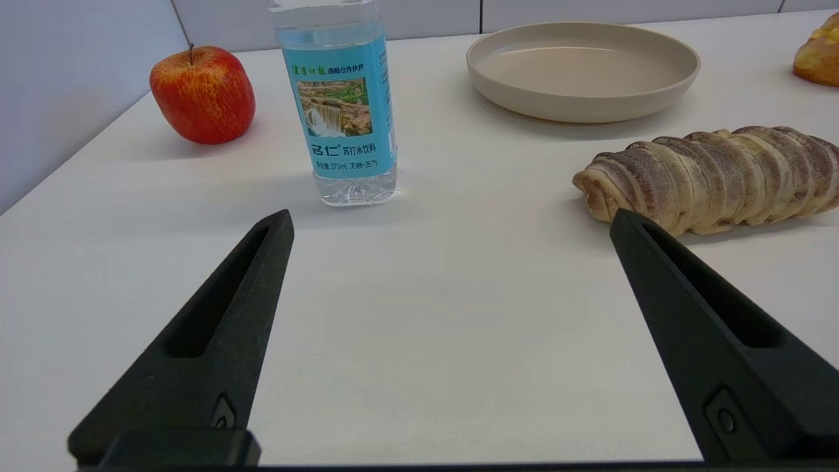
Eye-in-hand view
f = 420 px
Let's figure out how wide the red apple is.
approximately 7.6 centimeters
